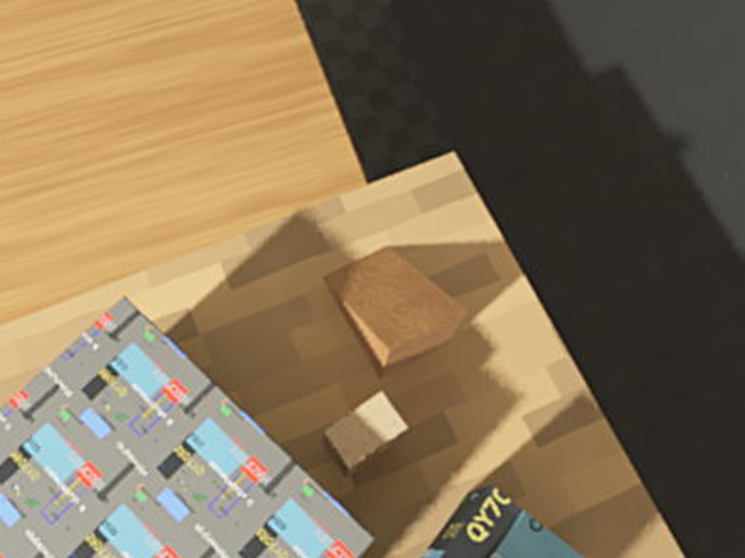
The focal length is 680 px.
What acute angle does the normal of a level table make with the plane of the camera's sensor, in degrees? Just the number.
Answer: 68
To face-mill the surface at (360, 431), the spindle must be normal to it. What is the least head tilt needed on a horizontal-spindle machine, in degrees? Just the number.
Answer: 90
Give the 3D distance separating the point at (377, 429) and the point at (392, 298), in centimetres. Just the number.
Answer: 7.7
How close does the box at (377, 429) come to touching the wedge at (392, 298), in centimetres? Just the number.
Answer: 1.8
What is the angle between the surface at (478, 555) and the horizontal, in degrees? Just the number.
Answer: 0
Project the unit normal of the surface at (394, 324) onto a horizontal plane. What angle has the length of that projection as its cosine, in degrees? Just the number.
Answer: 50
